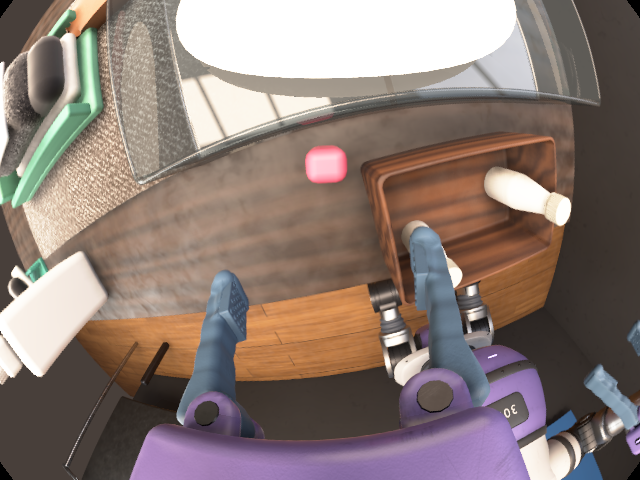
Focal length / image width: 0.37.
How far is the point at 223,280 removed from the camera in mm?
124

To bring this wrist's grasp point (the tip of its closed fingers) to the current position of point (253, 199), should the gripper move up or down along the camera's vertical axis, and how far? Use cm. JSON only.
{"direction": "up", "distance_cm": 6.8}

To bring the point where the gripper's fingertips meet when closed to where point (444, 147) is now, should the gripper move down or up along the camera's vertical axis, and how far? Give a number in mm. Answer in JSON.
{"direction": "up", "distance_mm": 114}

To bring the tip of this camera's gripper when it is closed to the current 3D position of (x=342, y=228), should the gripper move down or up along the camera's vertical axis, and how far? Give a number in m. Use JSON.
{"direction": "up", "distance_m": 0.032}

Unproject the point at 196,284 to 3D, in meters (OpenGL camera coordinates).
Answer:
(-0.203, -0.073, -0.345)

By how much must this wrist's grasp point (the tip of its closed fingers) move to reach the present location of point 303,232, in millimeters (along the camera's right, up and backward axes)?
(-23, 27, -169)

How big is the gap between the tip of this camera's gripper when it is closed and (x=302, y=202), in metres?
0.166

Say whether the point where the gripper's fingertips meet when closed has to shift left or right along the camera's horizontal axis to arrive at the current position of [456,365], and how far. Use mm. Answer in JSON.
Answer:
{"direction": "right", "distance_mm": 36}

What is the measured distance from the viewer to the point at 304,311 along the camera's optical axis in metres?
1.324

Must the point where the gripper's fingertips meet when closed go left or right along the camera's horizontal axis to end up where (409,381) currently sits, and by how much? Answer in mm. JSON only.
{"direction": "right", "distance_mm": 21}

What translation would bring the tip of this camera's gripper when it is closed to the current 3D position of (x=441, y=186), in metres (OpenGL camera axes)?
(0.154, 0.086, -0.134)

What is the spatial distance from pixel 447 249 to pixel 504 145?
161mm

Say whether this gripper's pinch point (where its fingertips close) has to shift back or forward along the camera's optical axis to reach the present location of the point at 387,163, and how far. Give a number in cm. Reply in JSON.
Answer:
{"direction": "forward", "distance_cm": 7.4}

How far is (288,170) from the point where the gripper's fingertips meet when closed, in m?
0.173

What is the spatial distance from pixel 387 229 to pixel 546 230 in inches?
8.94

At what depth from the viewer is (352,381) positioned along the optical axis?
150.4cm

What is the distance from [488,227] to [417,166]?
0.694 feet

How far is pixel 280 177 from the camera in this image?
0.274m

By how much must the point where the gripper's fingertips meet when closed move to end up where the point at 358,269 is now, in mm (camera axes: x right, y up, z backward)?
(52, -24, -190)

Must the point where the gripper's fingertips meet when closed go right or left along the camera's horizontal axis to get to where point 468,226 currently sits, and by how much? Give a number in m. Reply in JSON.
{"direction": "right", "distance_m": 0.211}
